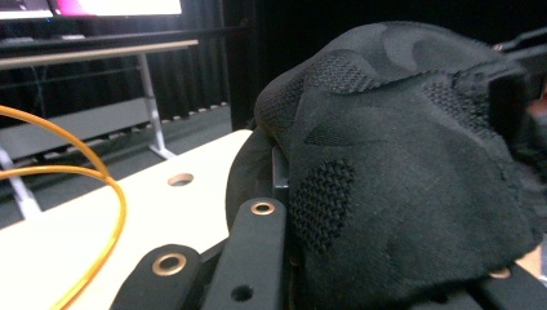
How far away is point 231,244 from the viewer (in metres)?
0.064

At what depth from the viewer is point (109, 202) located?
458 mm

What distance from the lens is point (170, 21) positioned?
6.405ft

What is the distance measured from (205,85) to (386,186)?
2.485 metres

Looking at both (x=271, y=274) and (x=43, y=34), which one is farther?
(x=43, y=34)

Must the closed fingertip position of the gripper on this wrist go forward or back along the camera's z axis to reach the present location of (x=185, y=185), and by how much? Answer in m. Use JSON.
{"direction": "forward", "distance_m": 0.385}

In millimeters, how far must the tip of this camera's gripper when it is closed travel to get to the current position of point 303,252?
44

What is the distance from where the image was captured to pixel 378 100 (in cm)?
7.0

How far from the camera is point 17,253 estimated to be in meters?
0.364

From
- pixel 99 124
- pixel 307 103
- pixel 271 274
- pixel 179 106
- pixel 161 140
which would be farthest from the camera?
pixel 179 106

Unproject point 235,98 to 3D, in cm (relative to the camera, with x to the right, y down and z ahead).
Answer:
(-20.1, -30.5, 152.9)

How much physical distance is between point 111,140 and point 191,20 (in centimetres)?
106.5

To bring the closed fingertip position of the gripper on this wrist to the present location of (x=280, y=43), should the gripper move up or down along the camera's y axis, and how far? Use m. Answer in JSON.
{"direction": "up", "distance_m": 0.521}

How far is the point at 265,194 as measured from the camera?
0.094 meters

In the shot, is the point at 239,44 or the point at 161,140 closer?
the point at 239,44

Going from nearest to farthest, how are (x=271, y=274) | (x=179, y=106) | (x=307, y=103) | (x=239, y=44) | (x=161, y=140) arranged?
1. (x=271, y=274)
2. (x=307, y=103)
3. (x=239, y=44)
4. (x=161, y=140)
5. (x=179, y=106)

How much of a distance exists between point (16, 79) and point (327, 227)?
1.928m

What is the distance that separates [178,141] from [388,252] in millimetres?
2098

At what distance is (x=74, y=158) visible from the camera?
179.9cm

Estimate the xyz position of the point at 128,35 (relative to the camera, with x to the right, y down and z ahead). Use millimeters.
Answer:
(-524, -433, 1009)

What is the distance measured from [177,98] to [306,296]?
2.364 metres

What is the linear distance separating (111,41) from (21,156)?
86.6 centimetres

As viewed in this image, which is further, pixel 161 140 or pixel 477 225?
pixel 161 140

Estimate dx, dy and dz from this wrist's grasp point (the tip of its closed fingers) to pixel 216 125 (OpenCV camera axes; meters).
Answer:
(-0.471, -0.242, 2.179)

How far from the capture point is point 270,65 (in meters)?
1.355

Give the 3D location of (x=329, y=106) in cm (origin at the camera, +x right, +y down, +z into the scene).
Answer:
(1.5, -1.3, 7.4)

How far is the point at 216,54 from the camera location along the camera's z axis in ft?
7.712
